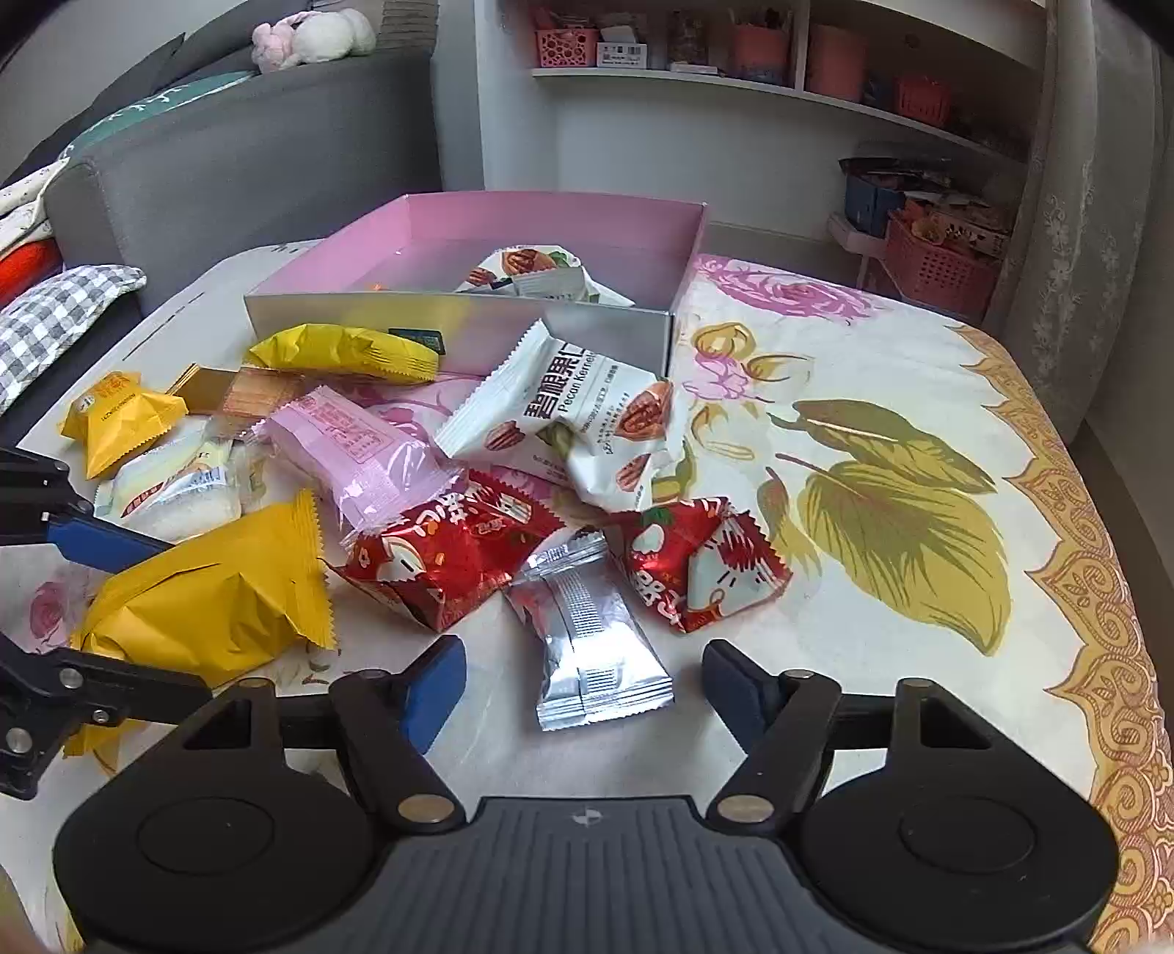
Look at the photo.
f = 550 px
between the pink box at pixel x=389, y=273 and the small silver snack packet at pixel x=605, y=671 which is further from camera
the pink box
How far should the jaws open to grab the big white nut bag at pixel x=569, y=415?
0.05 meters
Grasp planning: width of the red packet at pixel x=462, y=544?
0.04 meters
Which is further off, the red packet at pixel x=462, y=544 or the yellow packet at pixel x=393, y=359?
the yellow packet
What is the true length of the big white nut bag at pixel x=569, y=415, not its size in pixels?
0.07 meters
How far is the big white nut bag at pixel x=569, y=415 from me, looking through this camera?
0.18 meters
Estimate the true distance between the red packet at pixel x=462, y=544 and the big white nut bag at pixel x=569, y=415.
0.06 meters
